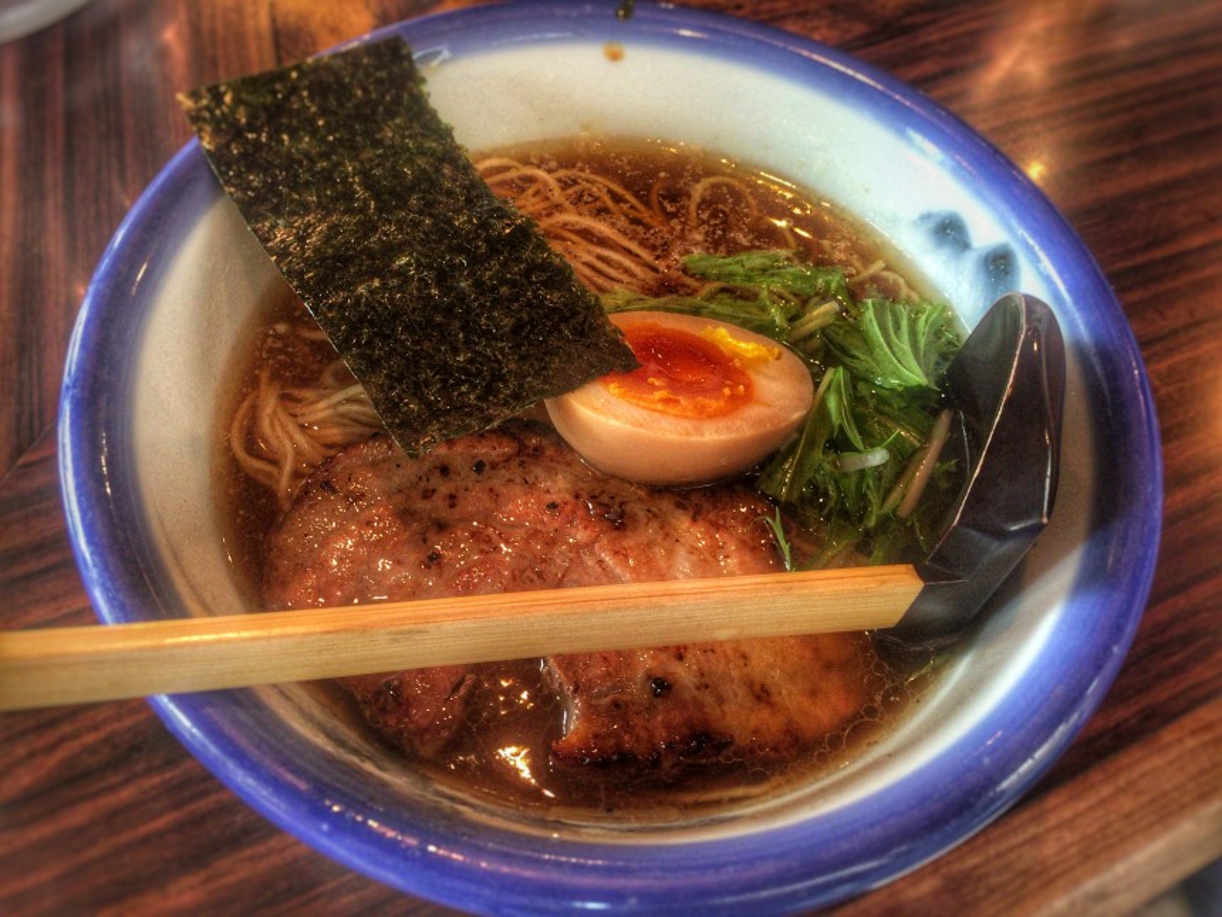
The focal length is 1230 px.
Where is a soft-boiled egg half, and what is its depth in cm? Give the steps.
Position in the image: (687, 403)
Edge pixels: (556, 425), (809, 380)
Size in the image = sqrt((809 - 556)^2 + (425 - 380)^2) = 257 px
Physical size: about 5.0 cm
Distance from the camera = focal length * physical size / size in the image = 1230 * 5.0 / 257 = 23.9 cm
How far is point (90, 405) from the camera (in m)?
0.203
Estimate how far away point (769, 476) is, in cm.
24.6
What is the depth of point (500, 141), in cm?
29.6
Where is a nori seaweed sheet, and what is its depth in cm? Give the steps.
Position in the image: (401, 243)
Edge pixels: (247, 77), (546, 397)
Size in the image = sqrt((546 - 247)^2 + (397 - 77)^2) = 438 px
Physical size: about 8.7 cm
Distance from the camera = focal length * physical size / size in the image = 1230 * 8.7 / 438 = 24.4 cm
